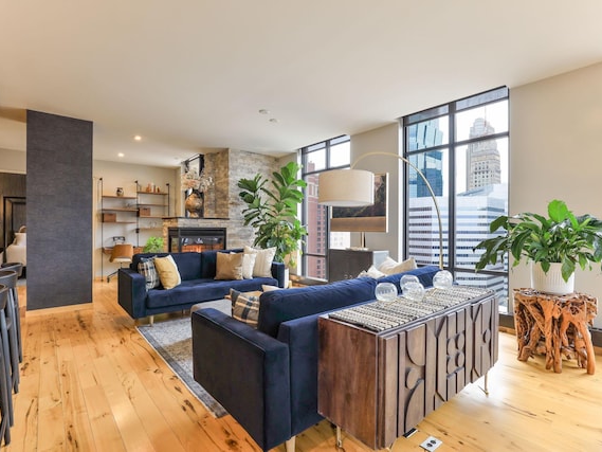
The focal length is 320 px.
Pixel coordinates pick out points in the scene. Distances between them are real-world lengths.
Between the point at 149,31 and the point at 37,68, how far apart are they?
5.02 feet

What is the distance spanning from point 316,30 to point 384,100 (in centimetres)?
172

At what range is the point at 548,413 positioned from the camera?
6.98 feet

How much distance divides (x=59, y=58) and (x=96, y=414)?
3150 mm

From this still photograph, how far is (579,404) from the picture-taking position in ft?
7.30

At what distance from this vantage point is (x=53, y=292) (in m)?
4.46

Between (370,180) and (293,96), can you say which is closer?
(370,180)

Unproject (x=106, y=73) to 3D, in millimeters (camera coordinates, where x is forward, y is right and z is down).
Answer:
(3356, -2046, -1601)

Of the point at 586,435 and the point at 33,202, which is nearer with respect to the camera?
the point at 586,435

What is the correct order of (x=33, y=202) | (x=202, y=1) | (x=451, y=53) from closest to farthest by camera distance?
(x=202, y=1) → (x=451, y=53) → (x=33, y=202)

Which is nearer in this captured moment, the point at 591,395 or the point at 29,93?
the point at 591,395

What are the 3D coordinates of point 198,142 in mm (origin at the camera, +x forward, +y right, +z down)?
(6135, -1969, -1603)

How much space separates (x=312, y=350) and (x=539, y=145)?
353 cm

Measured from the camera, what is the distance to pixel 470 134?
169 inches

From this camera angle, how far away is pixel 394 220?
5.09 meters

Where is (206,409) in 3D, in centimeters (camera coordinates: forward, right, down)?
(213, -63, 122)

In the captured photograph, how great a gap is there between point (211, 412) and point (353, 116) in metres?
4.11

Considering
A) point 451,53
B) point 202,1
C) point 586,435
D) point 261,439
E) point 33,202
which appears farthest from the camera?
point 33,202

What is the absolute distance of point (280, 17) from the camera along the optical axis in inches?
98.1

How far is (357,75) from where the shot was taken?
3.44 metres

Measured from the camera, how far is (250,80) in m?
3.56

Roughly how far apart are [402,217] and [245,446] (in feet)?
13.2

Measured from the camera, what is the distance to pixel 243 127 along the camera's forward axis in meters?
5.21
